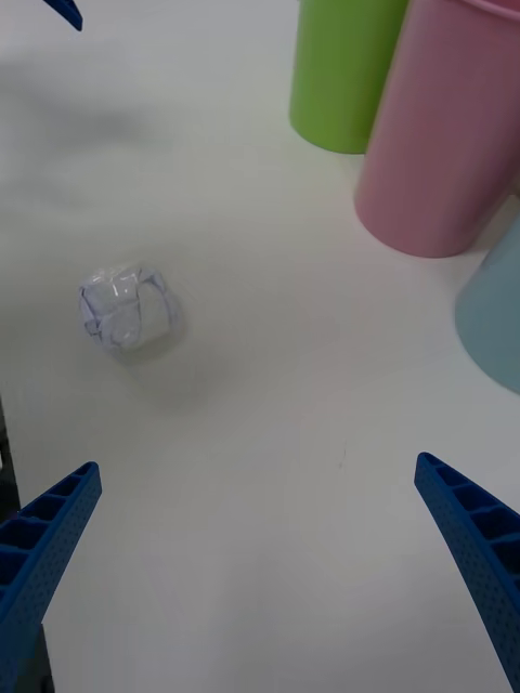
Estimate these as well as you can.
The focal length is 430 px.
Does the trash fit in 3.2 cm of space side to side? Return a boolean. false
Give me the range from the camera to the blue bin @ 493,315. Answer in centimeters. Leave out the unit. 36.2
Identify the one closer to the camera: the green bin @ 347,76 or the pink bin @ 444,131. pink bin
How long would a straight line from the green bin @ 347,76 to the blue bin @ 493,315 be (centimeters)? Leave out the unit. 29.8
